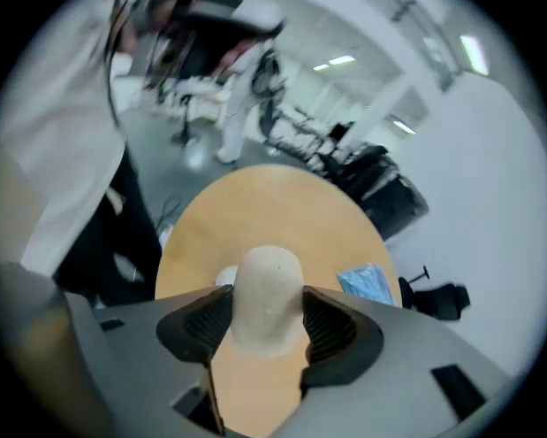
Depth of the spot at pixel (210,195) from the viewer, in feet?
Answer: The estimated depth of the spot at pixel (210,195) from the camera is 1.2 feet.
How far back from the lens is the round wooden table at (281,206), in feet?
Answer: The round wooden table at (281,206) has a depth from the camera of 1.5 feet.
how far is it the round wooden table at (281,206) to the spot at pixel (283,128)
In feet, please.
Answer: The distance separating the round wooden table at (281,206) and the spot at pixel (283,128) is roughly 7.4 feet.
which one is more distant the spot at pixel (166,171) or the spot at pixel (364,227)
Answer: Of the spot at pixel (166,171) and the spot at pixel (364,227), the one sitting further away is the spot at pixel (166,171).
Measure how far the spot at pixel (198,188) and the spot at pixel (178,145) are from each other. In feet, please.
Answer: The straight-line distance between the spot at pixel (198,188) and the spot at pixel (178,145) is 2.8 feet.
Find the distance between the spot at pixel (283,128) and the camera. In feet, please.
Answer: Seen from the camera, the spot at pixel (283,128) lies at a depth of 6.8 feet.
